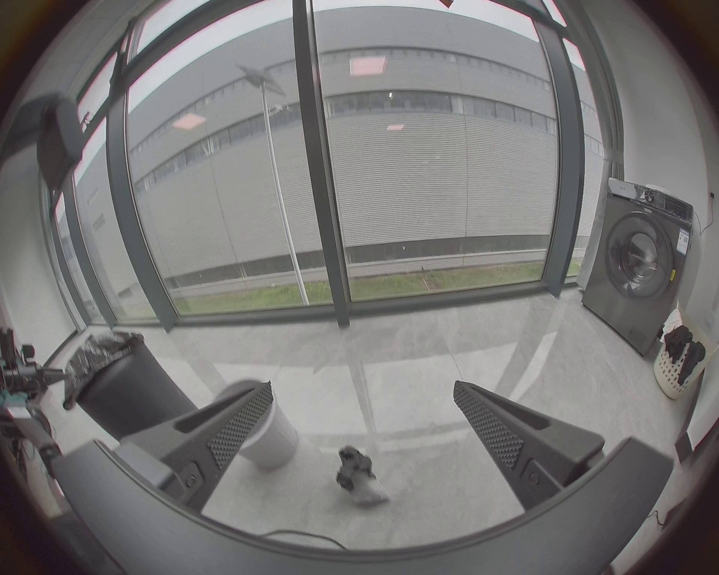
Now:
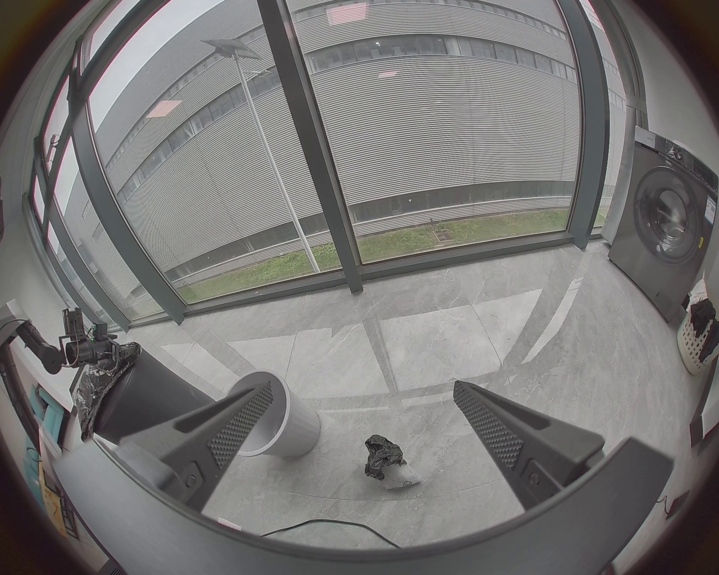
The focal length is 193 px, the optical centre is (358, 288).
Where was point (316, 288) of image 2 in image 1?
[306, 317]
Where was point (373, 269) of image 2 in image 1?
[361, 306]
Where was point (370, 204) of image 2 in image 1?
[365, 248]
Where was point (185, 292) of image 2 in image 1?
[180, 303]
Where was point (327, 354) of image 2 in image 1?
[309, 378]
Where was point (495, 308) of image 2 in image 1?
[468, 348]
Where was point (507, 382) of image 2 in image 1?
hidden
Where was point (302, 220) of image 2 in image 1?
[299, 255]
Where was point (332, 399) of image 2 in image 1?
[310, 419]
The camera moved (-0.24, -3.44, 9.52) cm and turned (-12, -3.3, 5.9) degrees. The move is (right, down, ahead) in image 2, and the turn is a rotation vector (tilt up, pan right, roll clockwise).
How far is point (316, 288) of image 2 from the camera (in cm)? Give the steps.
Match in image 1: (306, 317)
Lens distortion: small
With the camera's turn undone = (306, 317) rotated by (12, 3.3, -5.9) degrees = (319, 281)
Shift in y = 281 - 288 = -7 px, too small to triangulate
Depth ~ 106.9 cm
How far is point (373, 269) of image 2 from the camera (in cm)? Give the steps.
Match in image 1: (361, 306)
Lens distortion: small
With the camera's turn undone = (361, 306) rotated by (12, 3.3, -5.9) degrees = (372, 264)
Shift in y = 264 - 269 = -5 px, too small to triangulate
Depth ~ 102.1 cm
